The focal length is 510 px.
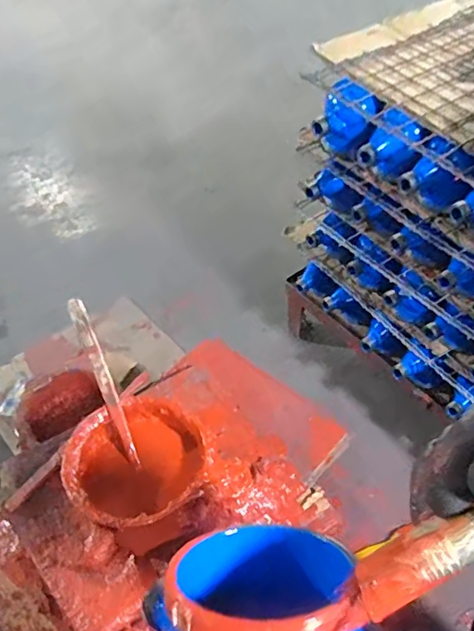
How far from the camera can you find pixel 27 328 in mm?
1344

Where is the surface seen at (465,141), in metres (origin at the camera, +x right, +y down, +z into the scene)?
(0.300, -0.221, 0.704)

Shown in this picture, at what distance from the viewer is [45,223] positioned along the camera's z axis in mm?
1643

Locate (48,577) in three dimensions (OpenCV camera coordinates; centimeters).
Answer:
(-20.2, 28.1, 52.0)

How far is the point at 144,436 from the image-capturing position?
55.7 cm

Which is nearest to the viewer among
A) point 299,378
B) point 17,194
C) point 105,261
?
point 299,378

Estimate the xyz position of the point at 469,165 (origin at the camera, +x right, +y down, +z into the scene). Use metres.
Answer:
(0.301, -0.188, 0.689)

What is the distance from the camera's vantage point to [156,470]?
53.0 cm

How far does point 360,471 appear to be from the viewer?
95.3 centimetres

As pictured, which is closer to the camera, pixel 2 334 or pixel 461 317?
pixel 461 317

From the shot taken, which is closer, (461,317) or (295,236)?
(461,317)

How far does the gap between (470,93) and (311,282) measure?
0.394 meters

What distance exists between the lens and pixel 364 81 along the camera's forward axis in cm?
78.9

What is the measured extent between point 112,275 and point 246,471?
1056 mm

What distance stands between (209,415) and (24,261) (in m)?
1.070

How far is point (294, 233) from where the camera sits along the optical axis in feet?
3.482

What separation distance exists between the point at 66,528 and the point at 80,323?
0.233 meters

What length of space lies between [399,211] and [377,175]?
0.288ft

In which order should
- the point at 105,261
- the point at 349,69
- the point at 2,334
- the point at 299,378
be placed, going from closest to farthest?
the point at 349,69 < the point at 299,378 < the point at 2,334 < the point at 105,261

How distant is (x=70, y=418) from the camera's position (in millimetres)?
1091

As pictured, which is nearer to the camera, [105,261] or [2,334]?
[2,334]

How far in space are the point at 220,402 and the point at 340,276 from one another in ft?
1.374

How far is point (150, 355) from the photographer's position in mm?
1193
